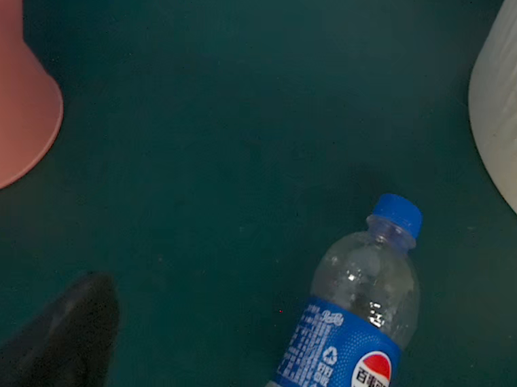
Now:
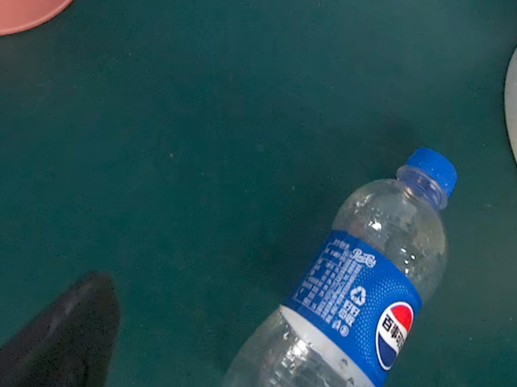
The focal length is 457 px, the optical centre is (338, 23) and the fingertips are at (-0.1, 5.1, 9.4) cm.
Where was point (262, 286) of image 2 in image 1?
[257, 363]
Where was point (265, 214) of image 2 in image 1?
[254, 292]
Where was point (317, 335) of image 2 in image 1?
out of view
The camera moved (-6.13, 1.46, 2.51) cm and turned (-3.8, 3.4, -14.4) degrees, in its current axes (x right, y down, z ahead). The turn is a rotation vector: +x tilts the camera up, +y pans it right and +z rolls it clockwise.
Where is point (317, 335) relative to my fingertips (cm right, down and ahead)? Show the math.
Match in image 1: out of view, so can't triangulate
Depth ≈ 19.6 cm
Right of the camera ≈ -0.9 cm
Down from the camera ≈ 12.4 cm
From the fingertips = (right, down, depth) - fingertips = (-0.9, 12.4, 19.6) - (-0.1, 5.1, 9.4) = (-0.8, 7.3, 10.2) cm
Is that point where the fingertips would close? no
